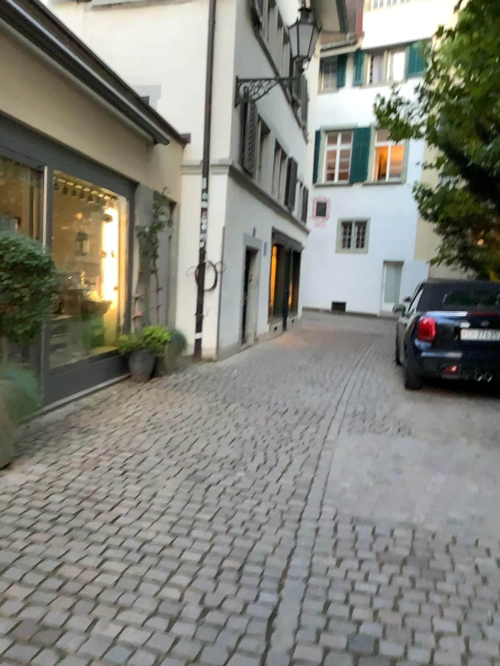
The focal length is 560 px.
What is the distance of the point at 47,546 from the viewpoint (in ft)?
8.25

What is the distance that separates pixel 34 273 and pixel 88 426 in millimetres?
1448

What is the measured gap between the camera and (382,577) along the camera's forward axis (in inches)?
96.0

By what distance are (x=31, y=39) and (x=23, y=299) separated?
1.97m

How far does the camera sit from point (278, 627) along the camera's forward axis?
2066 millimetres

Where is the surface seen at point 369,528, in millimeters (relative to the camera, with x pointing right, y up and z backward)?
(633, -1061, -2916)

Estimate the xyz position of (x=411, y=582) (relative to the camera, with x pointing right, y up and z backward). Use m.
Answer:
(0.70, -1.11, -2.40)

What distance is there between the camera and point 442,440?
4520 mm

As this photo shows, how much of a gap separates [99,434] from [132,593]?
212 centimetres

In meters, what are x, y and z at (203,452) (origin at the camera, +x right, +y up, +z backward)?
(-0.32, -0.90, -3.94)

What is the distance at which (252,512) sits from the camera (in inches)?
120

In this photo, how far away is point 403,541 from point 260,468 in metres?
1.18

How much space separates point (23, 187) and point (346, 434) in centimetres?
329

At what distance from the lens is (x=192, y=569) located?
241 centimetres

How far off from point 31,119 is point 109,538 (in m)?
3.24

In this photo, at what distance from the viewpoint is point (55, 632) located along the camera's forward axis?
6.38ft

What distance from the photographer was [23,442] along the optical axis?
12.6 ft

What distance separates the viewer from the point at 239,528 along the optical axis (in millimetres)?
2842
